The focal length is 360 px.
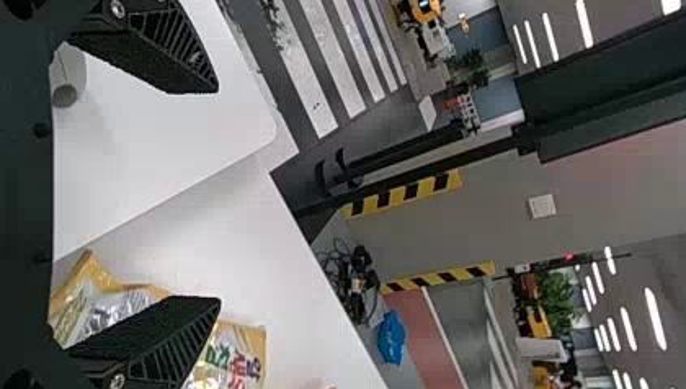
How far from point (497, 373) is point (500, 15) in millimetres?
11160

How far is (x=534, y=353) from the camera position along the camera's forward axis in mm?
7493

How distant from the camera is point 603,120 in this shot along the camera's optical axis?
111.4 centimetres

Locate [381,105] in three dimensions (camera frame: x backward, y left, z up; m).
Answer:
(-4.103, -0.446, 1.034)

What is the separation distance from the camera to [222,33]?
20.16 inches

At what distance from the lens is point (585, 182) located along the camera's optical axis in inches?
72.91

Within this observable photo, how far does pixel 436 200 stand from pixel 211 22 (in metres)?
1.858

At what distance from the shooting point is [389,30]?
583.0 centimetres

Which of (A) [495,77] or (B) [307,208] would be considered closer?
(B) [307,208]

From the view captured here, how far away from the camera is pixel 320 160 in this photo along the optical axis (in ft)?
7.733

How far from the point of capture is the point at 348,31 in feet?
12.311

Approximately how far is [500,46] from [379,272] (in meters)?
12.360

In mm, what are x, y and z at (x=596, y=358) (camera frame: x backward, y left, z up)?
(-10575, -7738, -5009)

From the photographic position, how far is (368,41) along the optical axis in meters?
4.398

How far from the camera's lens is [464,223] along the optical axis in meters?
2.150

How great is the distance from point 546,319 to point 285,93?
8.964 m

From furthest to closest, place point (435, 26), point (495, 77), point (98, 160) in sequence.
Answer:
point (495, 77)
point (435, 26)
point (98, 160)

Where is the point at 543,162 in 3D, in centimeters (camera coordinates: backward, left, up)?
(-131.4, -75.4, 12.0)

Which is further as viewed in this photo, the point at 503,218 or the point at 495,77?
the point at 495,77

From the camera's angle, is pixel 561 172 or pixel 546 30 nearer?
pixel 561 172

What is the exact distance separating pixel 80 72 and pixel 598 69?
1390mm

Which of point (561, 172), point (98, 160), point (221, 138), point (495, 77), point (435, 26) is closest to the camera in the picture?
point (98, 160)

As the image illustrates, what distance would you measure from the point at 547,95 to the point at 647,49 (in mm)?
295
